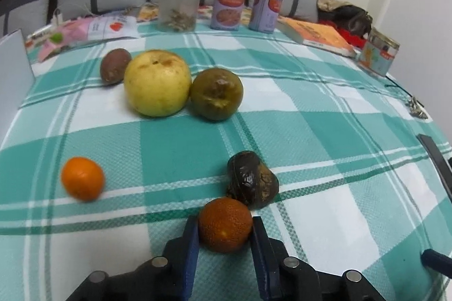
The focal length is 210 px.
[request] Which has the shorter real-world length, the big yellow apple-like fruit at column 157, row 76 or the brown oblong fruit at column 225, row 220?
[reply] The brown oblong fruit.
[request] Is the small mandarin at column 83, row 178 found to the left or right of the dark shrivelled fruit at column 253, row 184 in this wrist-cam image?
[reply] Left.
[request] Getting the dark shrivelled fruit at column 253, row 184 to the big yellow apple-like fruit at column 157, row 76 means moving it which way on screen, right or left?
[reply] Left.
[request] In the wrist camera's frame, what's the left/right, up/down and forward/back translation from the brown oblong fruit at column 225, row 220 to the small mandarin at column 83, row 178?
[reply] 88 mm to the left, 21 mm up, 2 mm forward.
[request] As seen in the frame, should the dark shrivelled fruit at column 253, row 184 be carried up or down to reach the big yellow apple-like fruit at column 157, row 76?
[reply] Up.
